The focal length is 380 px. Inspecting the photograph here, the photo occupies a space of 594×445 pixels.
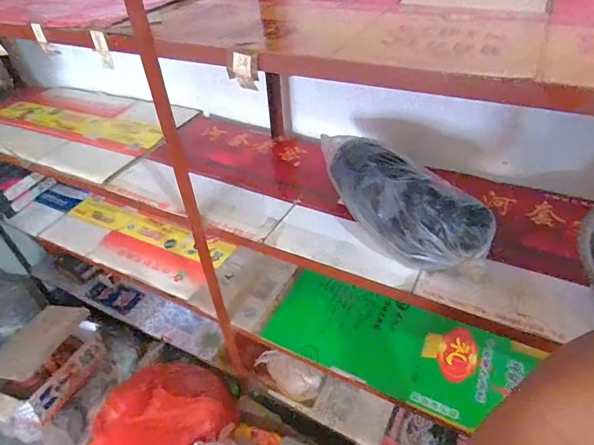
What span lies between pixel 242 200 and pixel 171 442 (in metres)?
0.60

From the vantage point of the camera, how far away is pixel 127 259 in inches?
40.22

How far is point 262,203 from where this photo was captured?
0.70m

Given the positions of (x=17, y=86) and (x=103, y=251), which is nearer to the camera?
(x=103, y=251)

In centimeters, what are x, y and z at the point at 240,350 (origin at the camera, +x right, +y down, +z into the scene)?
(-15.5, 35.1, 105.1)

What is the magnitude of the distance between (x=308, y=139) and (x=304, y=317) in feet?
1.32

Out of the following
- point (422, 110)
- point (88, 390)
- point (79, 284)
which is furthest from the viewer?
point (79, 284)

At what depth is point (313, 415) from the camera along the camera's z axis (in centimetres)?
97.3

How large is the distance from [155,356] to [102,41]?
0.90 m

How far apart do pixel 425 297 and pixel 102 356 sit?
0.97m

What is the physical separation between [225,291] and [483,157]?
63.6cm

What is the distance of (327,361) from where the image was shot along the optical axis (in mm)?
801

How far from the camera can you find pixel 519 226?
0.64 metres

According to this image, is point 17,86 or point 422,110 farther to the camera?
point 17,86

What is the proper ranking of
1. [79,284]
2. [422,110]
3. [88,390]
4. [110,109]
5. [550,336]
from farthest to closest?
[79,284], [110,109], [88,390], [422,110], [550,336]

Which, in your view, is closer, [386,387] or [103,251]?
[386,387]

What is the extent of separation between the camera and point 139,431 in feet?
2.73

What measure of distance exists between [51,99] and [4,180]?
0.29 meters

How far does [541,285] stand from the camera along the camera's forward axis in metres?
0.51

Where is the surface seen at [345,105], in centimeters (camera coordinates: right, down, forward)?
(10.0, -24.2, 79.8)

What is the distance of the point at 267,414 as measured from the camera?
100.7 centimetres

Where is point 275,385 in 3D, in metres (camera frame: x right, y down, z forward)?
(-0.056, 0.433, 1.019)

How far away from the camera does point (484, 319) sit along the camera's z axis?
490 mm
